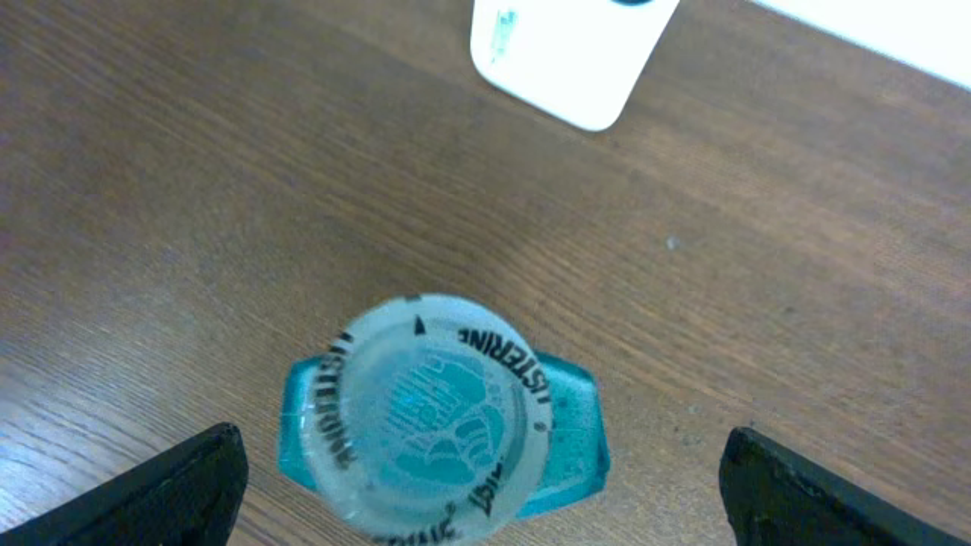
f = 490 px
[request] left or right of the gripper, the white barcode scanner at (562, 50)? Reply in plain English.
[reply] I'd say right.
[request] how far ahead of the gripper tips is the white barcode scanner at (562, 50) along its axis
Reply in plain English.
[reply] Roughly 19.1cm ahead of the tips.
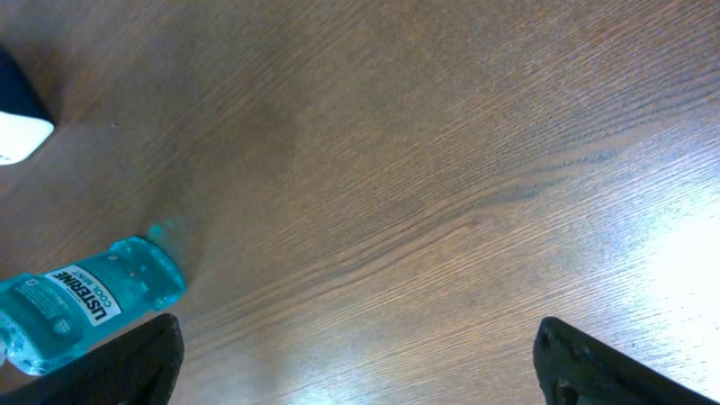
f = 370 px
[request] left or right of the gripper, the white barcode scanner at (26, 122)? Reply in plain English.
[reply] I'd say left.
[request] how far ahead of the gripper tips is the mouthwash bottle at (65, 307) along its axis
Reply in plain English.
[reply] Roughly 13.8cm ahead of the tips.
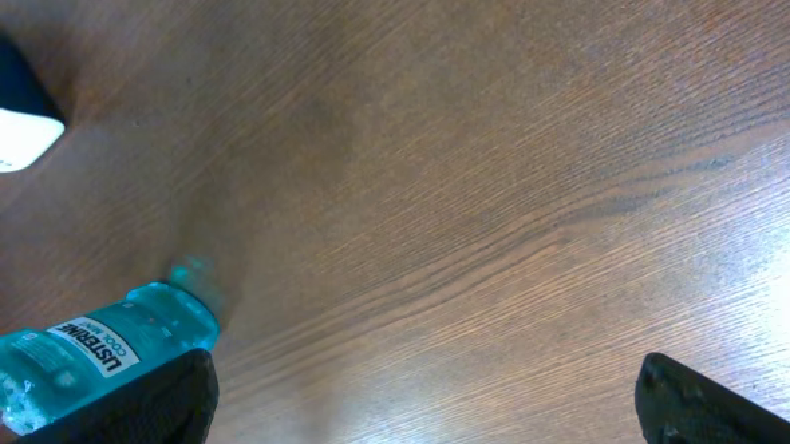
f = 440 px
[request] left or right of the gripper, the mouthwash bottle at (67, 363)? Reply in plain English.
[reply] I'd say left.
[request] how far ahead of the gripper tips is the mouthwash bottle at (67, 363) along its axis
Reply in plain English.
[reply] Roughly 12.7cm ahead of the tips.
